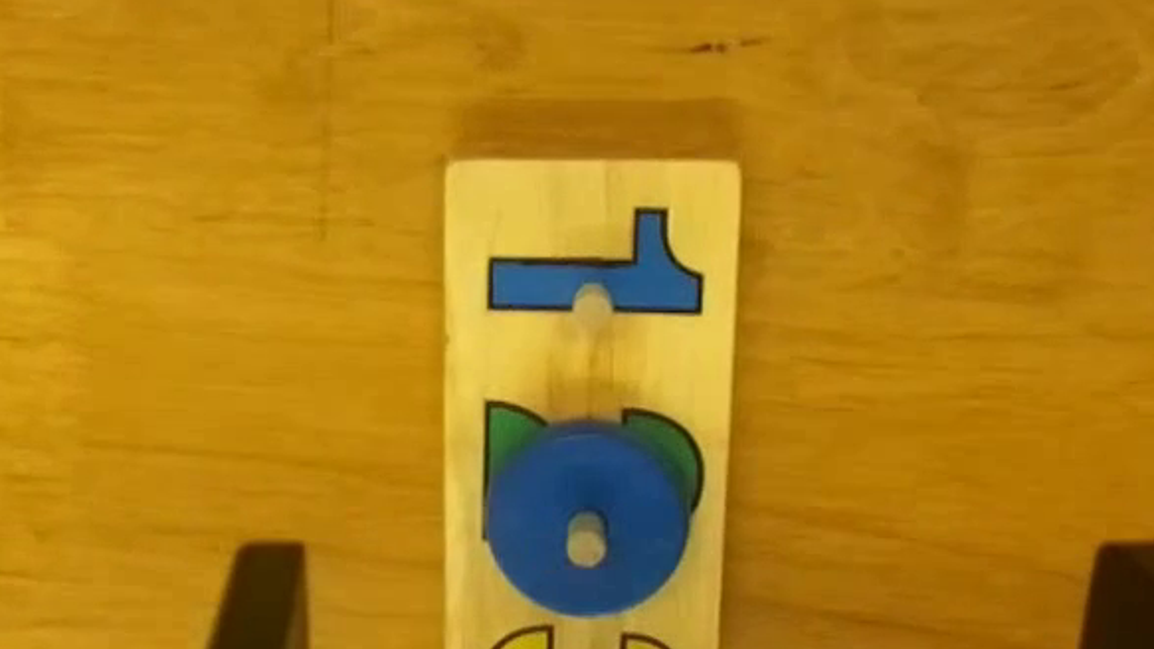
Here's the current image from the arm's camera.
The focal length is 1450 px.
How wide does the blue disc at pixel (586, 473) measure?
~4cm
How far does the blue disc at pixel (586, 473) lie from the point of view of this shot?
~27cm
Tell me the distance from the camera to the small tan board at pixel (586, 242).
~27cm
